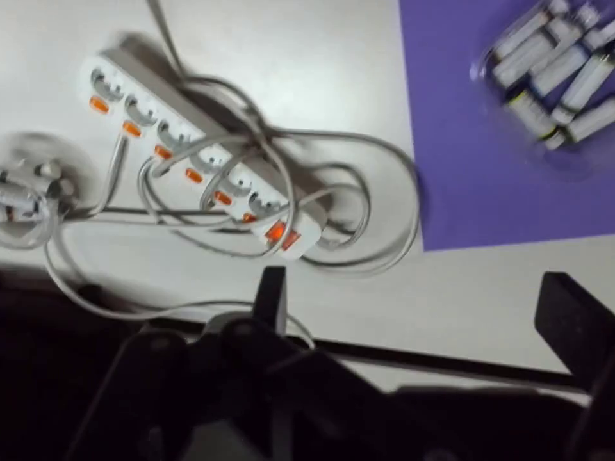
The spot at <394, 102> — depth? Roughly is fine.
About 52 centimeters
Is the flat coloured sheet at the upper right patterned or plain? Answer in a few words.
Plain, with no visible pattern
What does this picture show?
A power strip with a tangled cable lies on a pale surface beside a purple sheet, on which a clear container holds small cylindrical items, with dark gripper parts in the foreground.
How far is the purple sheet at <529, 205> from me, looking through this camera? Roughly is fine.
About 56 centimeters
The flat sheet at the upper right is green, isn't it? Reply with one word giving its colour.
Purple
